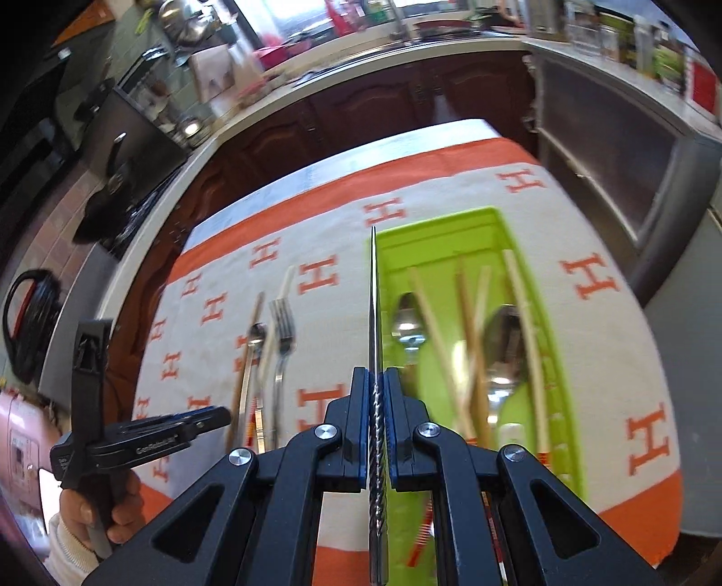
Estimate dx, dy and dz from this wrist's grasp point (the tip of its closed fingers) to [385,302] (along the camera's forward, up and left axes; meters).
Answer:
(0.097, 0.042, -0.009)

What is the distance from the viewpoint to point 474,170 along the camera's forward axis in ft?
1.004

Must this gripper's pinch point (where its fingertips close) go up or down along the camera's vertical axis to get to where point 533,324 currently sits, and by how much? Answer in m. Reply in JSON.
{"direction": "up", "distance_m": 0.027}

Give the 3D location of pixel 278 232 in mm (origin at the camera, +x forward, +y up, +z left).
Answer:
(376, 112, 139)

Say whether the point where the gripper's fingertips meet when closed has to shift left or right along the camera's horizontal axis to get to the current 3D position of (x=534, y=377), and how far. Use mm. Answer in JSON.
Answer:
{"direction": "right", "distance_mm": 103}

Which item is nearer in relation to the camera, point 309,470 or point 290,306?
point 309,470

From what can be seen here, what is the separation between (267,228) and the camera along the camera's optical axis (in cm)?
39.5

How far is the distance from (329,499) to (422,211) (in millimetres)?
301

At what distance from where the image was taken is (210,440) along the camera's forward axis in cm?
24.2

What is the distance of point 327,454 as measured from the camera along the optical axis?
7.3 centimetres

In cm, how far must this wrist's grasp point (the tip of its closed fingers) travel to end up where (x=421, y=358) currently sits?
9.2

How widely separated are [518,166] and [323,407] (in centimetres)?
36.0

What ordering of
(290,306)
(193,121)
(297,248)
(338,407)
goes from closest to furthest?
(338,407) < (290,306) < (297,248) < (193,121)

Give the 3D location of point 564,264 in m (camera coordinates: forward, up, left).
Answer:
(0.207, 0.042, -0.175)

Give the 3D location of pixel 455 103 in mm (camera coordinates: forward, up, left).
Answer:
(675, 663, -264)

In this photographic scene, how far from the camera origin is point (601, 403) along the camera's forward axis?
14.4cm

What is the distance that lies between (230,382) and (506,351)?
272 millimetres

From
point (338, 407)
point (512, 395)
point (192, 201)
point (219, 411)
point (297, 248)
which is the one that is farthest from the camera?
point (192, 201)

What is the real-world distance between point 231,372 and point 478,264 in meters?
0.281

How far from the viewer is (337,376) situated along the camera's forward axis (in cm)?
23.3

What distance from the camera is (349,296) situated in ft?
0.890

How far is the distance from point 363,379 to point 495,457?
0.193 feet

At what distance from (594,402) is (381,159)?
0.422 meters

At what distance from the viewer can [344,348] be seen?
0.800 ft

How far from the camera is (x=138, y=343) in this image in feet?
1.449

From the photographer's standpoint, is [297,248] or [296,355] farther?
[297,248]

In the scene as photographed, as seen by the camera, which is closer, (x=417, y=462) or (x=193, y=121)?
(x=417, y=462)
